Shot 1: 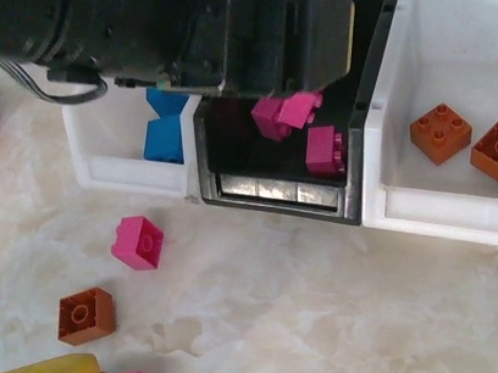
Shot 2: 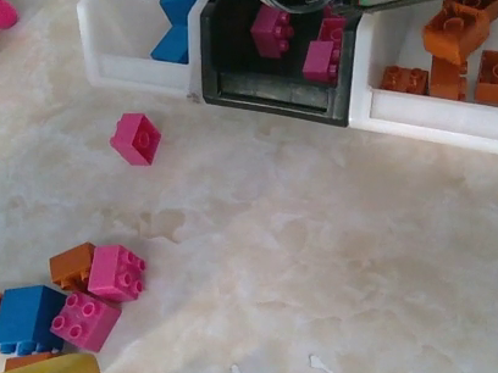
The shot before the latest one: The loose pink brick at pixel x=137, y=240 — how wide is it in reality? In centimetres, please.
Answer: around 3.5 centimeters
